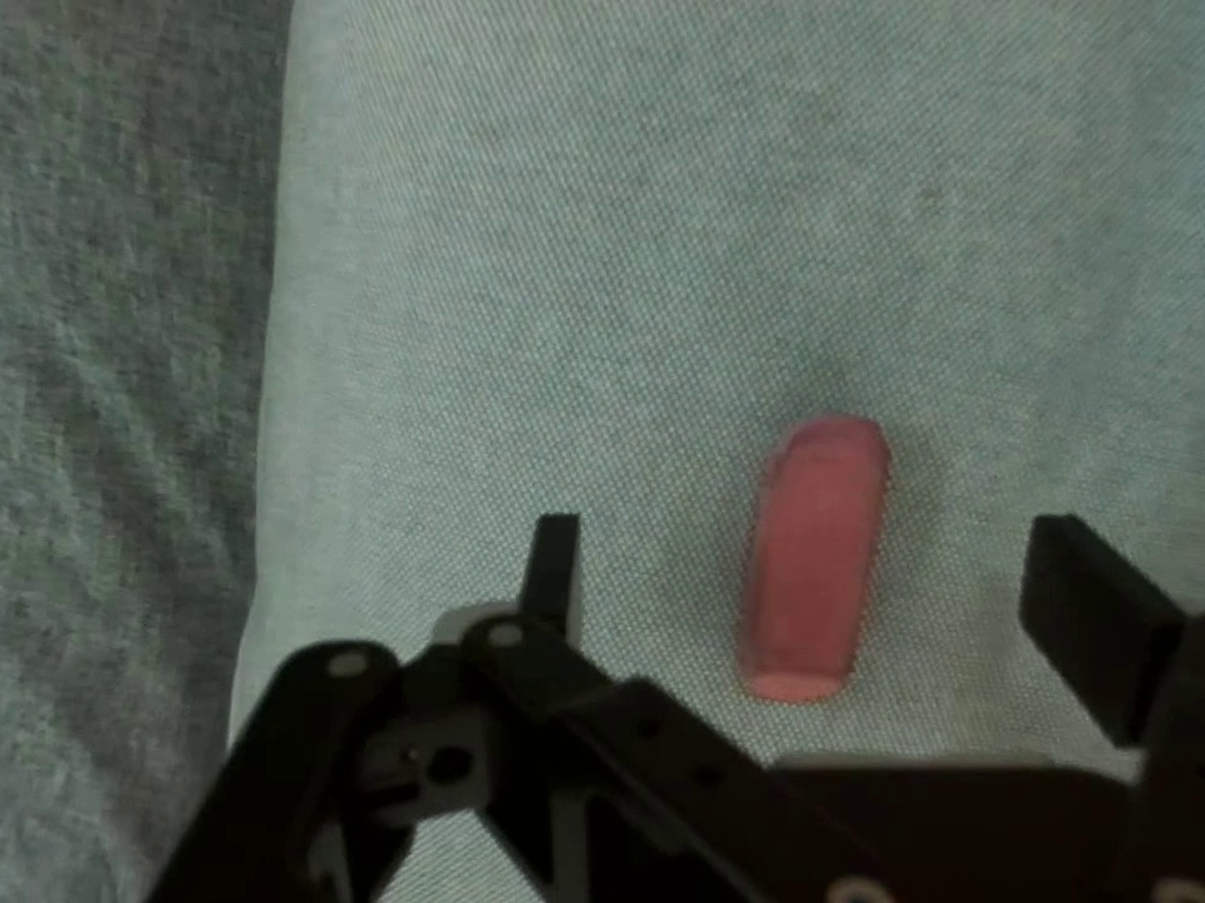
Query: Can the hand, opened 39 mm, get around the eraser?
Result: yes
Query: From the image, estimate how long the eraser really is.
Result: approx. 59 mm
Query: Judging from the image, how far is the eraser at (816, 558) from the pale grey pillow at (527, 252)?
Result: approx. 80 mm
